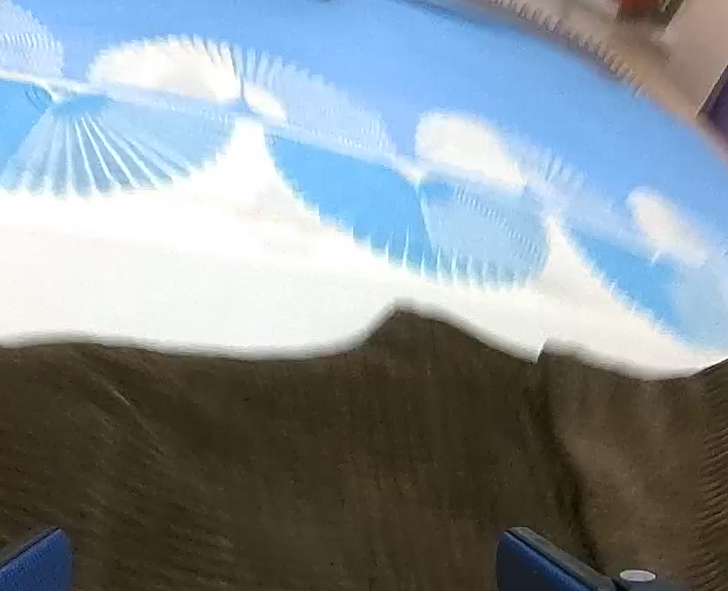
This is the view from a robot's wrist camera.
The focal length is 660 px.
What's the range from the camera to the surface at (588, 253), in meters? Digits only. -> 0.616
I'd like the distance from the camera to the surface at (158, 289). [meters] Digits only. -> 0.351
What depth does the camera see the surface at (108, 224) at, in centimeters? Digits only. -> 37.4
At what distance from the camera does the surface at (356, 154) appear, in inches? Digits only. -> 22.1
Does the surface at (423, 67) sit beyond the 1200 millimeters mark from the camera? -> no
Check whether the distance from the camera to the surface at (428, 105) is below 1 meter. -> yes
